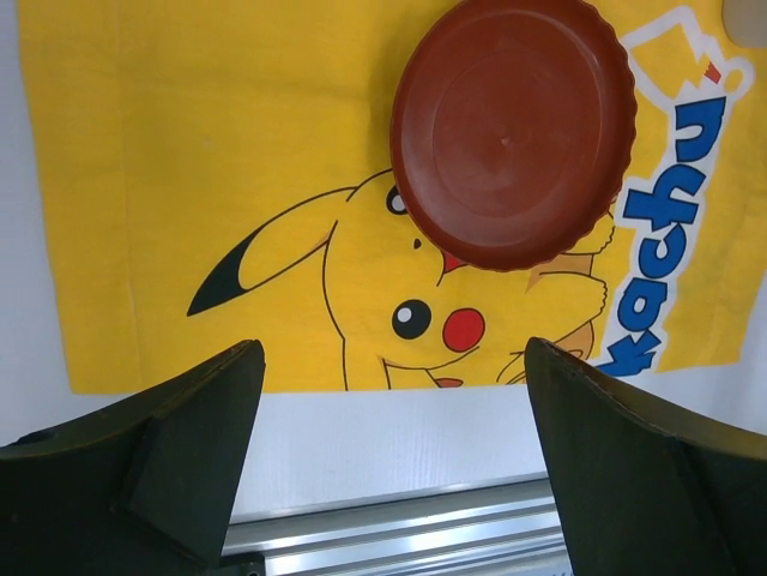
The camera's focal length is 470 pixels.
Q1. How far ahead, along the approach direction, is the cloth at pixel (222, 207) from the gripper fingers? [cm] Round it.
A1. 14 cm from the fingertips.

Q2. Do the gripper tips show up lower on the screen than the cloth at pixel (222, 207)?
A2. Yes.

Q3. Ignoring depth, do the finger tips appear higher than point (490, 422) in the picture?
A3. Yes.

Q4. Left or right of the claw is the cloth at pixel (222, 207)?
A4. I'm going with left.

